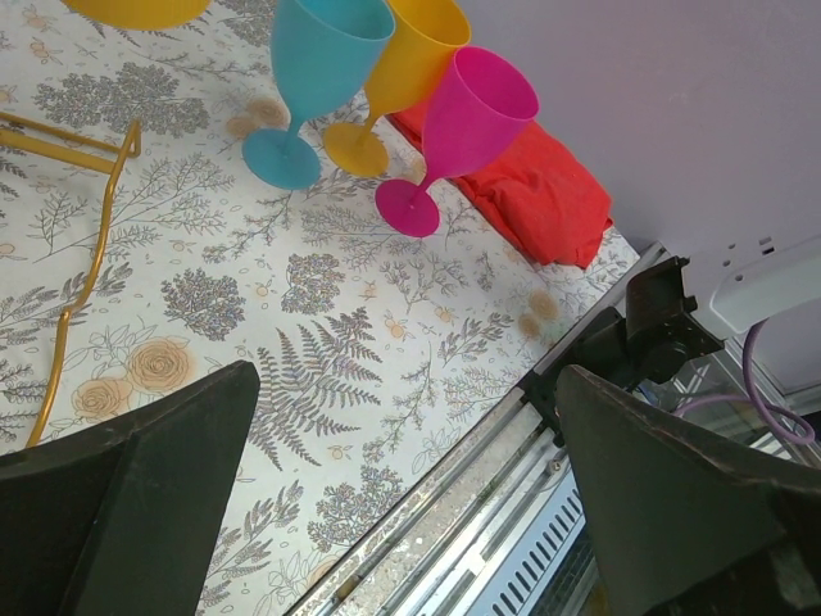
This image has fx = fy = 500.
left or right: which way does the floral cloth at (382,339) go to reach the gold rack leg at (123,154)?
left
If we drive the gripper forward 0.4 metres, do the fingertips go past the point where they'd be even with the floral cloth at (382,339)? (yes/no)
yes
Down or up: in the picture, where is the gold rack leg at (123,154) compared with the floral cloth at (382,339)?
up
